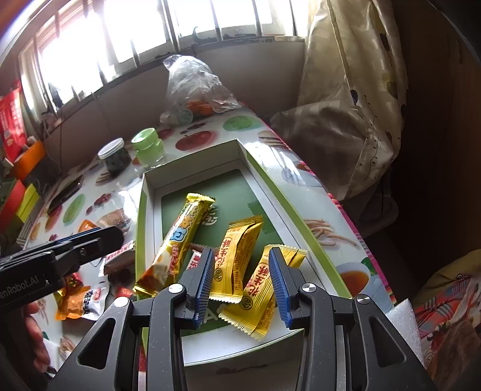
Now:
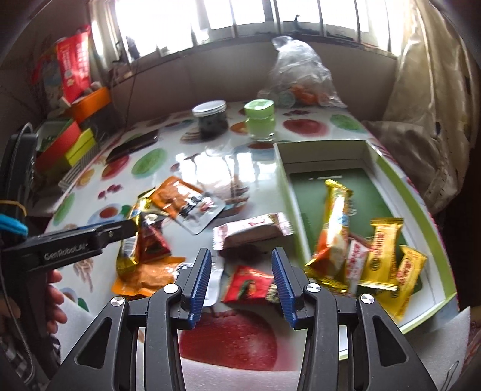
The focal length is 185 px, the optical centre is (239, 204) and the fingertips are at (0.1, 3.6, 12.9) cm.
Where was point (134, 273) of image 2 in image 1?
[64, 303]
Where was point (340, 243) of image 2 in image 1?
[165, 260]
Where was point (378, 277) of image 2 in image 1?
[222, 289]
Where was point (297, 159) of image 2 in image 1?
[169, 180]
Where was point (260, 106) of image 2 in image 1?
[142, 137]
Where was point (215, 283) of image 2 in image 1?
[105, 303]
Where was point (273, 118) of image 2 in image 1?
[158, 143]
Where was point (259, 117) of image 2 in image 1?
[143, 147]
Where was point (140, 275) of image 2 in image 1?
[68, 304]
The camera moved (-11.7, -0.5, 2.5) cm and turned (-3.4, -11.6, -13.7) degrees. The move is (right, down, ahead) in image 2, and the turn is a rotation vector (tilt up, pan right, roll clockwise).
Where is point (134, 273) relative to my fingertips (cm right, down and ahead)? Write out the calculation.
Match in image 1: (64, 303)
Lens distortion: too large to triangulate
Depth ≈ 16.6 cm
Right of the camera ≈ -11.4 cm
Down from the camera ≈ 7.4 cm
From the fingertips = (right, down, depth) − fingertips = (-11.4, 7.4, 16.6) − (0.1, 3.6, 12.9) = (-11.5, 3.8, 3.7) cm
Between the fingers? no
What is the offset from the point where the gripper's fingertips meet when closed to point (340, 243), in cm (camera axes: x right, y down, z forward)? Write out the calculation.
Match in image 1: (165, 260)
Lens distortion: too large to triangulate
Depth ≈ 12.4 cm
Right of the camera ≈ 7.6 cm
Down from the camera ≈ 2.9 cm
From the fingertips = (right, down, depth) − fingertips = (7.6, 2.9, 12.4) − (0.1, 3.6, 12.9) = (7.5, -0.7, -0.5) cm
Between the fingers? no
